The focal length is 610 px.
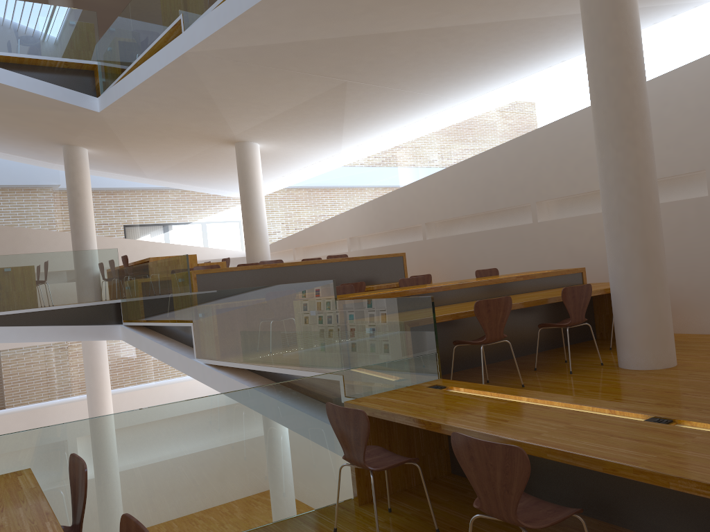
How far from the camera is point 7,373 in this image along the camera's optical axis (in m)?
12.4

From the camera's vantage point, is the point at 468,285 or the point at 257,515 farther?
the point at 468,285

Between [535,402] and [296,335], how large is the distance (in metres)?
2.65

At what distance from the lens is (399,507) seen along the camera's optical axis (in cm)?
349

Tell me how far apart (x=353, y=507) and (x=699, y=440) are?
1.96 metres

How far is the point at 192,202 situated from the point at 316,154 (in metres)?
4.44

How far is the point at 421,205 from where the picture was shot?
9.72 m

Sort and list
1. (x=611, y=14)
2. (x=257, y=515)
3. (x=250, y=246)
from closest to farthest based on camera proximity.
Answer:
(x=257, y=515) < (x=611, y=14) < (x=250, y=246)

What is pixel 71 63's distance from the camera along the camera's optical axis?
29.8 feet

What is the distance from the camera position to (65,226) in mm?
13146

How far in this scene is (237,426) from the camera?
11.1ft

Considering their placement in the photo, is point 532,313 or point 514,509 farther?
point 532,313

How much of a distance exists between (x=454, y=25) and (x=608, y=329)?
3554 mm

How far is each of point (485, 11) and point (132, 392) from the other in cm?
1102

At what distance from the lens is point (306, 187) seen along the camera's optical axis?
42.5 ft

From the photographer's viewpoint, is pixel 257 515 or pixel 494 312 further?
pixel 494 312

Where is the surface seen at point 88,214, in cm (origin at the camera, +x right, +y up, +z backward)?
(-496, 96, -1144)

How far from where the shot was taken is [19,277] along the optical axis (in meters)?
8.45

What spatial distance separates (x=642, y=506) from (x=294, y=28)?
16.7 ft

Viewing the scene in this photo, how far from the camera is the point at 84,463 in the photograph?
8.16 feet

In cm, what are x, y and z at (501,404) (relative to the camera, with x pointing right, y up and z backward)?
(75, -71, -316)

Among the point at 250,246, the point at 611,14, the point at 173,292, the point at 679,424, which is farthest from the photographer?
the point at 250,246

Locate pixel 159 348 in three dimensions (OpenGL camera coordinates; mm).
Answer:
(-2533, -1072, -7952)
